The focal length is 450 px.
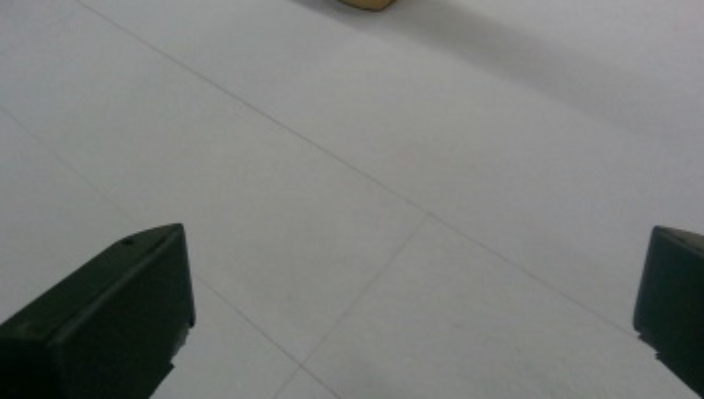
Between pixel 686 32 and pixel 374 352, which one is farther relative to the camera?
pixel 686 32

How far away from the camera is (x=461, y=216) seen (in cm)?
21.7

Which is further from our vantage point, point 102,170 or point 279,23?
point 279,23

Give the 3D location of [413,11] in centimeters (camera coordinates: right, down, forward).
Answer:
(4.3, -12.9, 31.1)

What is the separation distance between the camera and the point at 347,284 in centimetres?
20.2

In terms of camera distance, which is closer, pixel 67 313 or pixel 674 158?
pixel 67 313

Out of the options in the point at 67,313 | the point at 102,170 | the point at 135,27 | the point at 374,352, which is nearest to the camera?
the point at 67,313

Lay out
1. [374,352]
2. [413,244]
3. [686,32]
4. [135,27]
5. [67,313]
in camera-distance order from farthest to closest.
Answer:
[135,27] → [686,32] → [413,244] → [374,352] → [67,313]

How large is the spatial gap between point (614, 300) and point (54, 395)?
201mm

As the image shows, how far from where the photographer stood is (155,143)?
25.9 cm

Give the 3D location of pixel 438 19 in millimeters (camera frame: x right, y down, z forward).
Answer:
(59, -121, 305)

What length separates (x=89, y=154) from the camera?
258 mm

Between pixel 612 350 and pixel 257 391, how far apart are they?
0.146 meters

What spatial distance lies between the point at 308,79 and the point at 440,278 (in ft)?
0.494

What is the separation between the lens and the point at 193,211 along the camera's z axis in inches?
9.08

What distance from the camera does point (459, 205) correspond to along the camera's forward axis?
0.724 ft

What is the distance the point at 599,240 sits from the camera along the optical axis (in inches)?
8.04

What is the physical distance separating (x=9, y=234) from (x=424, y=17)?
273 millimetres

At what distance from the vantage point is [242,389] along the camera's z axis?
18.0 cm

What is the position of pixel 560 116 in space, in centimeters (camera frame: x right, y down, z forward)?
(11.7, -4.6, 24.8)

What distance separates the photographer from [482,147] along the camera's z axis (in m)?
0.240

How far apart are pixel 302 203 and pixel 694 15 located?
0.941 feet

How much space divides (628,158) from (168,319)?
236 mm
